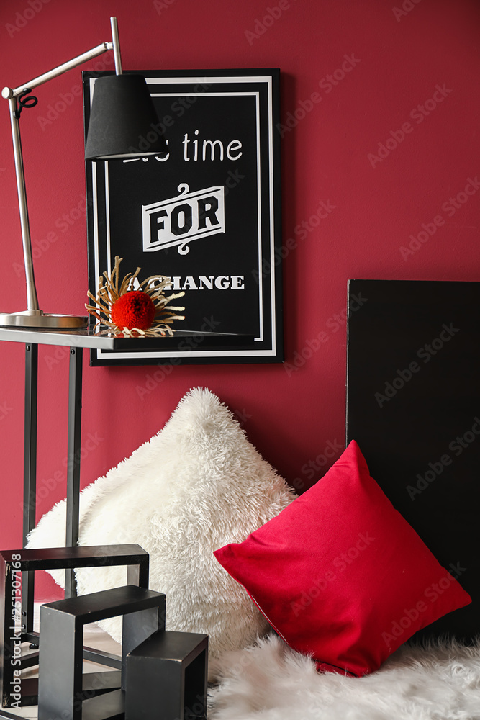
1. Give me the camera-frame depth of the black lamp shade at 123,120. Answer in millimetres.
The camera is 1443 millimetres from the black lamp shade at 123,120.
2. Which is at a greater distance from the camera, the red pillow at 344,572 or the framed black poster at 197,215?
The framed black poster, I'd say.
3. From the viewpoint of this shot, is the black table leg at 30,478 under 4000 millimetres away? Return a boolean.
true
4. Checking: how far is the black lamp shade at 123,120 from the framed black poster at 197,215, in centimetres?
Roughly 44.7 centimetres.
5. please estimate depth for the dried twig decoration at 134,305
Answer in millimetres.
About 1522 millimetres.
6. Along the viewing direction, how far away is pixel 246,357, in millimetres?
Maybe 1893 millimetres.
